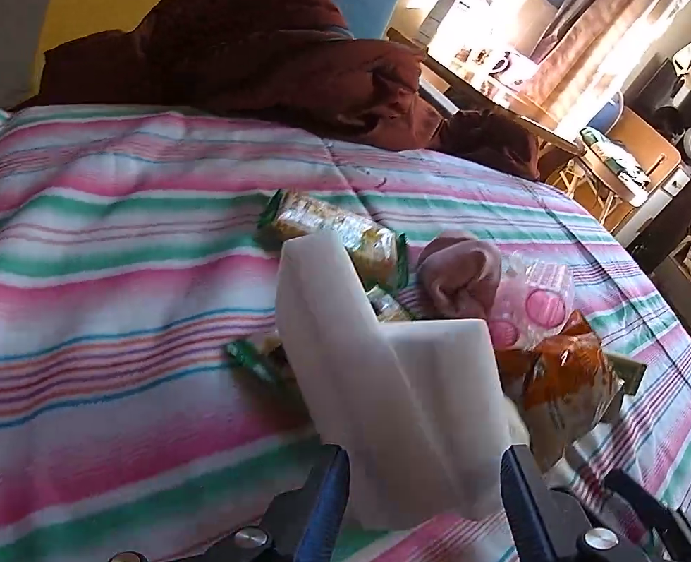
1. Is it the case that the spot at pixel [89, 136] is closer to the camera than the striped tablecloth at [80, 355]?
no
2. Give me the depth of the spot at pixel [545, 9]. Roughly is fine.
129 centimetres
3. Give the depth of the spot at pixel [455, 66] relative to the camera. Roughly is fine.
123 centimetres
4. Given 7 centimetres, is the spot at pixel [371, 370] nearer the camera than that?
no
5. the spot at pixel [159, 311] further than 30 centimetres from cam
no
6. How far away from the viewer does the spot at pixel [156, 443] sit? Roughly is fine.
16 centimetres
